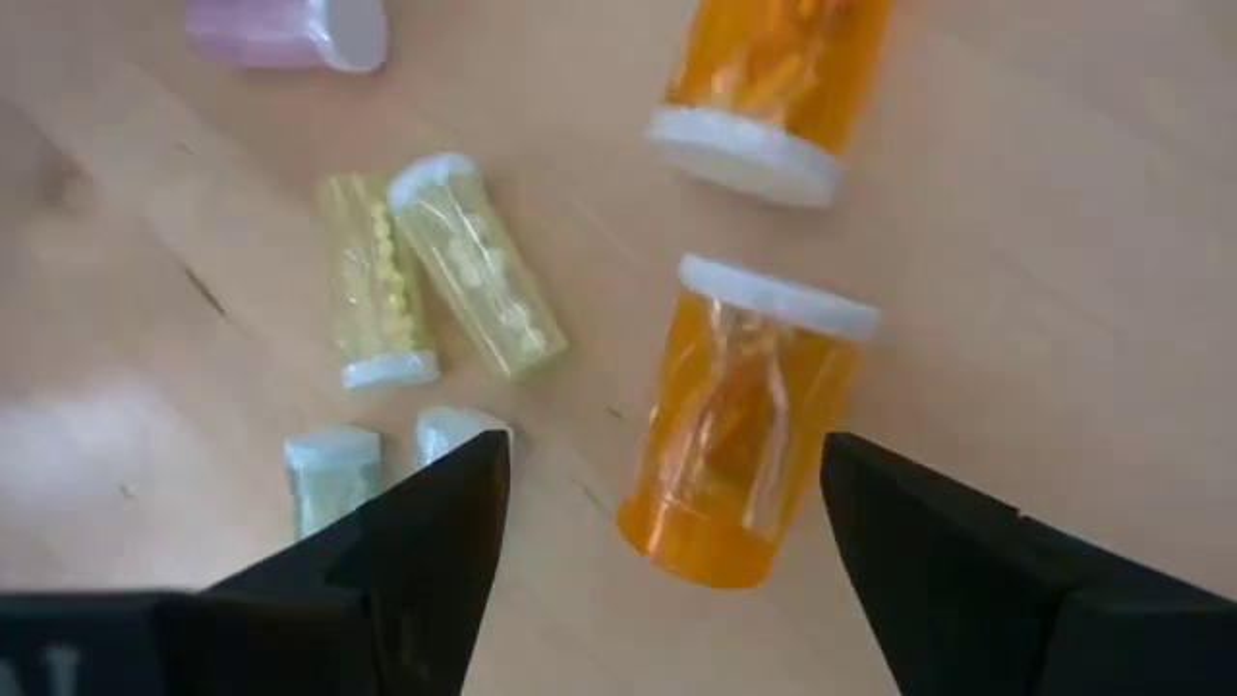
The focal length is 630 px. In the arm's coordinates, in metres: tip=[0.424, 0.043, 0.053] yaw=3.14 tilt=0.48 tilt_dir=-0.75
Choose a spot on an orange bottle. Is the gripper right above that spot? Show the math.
Orange bottle: pixel (745, 418)
Going straight down, the gripper lands at: (709, 433)
Offset right in the image: about 0.007 m
Offset up in the image: about 0.004 m
Image right, in the arm's axes = (cos(yaw), sin(yaw)) = (cos(3.14), sin(3.14)) = (-1.000, 0.002)
Image up, in the arm's axes = (-sin(yaw), cos(yaw)) = (-0.002, -1.000)
Move = offset right * image right + offset up * image up = 0.007 * (-1.000, 0.002) + 0.004 * (-0.002, -1.000) = (-0.007, -0.004) m
Target = tip + move = (0.424, 0.043) + (-0.007, -0.004) = (0.417, 0.039) m
Distance to move = sqrt((-0.007)^2 + (-0.004)^2) = 0.008 m
Lined up (within 0.02 m)? 0.008 < 0.02, so yes
